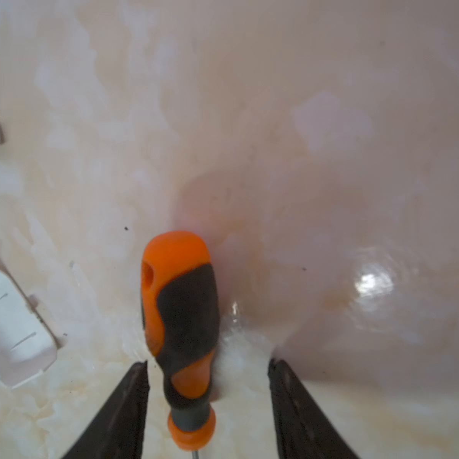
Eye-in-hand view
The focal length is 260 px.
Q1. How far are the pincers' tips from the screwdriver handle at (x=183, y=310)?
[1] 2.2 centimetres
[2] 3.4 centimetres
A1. 2

